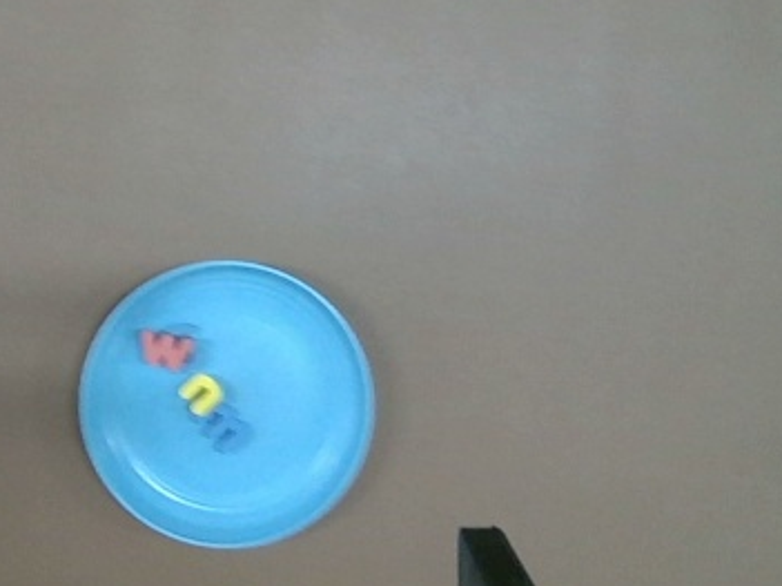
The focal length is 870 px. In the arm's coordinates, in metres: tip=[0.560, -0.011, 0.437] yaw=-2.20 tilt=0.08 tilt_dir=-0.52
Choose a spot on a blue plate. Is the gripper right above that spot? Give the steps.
Blue plate: pixel (226, 382)
Going straight down, the gripper lands at: (247, 289)
Offset right in the image ≈ -0.016 m
Offset up in the image ≈ -0.065 m
Image right, in the arm's axes = (cos(yaw), sin(yaw)) = (cos(-2.20), sin(-2.20)) = (-0.589, -0.808)
Image up, in the arm's axes = (-sin(yaw), cos(yaw)) = (0.808, -0.589)
Move = offset right × image right + offset up × image up = -0.016 × (-0.589, -0.808) + (-0.065) × (0.808, -0.589) = (-0.043, 0.051) m
New position = tip + move = (0.560, -0.011) + (-0.043, 0.051) = (0.517, 0.040) m
Distance to move = √((-0.043)² + 0.051²) = 0.067 m
Lined up (within 0.02 m)? 0.067 ≥ 0.02, so no
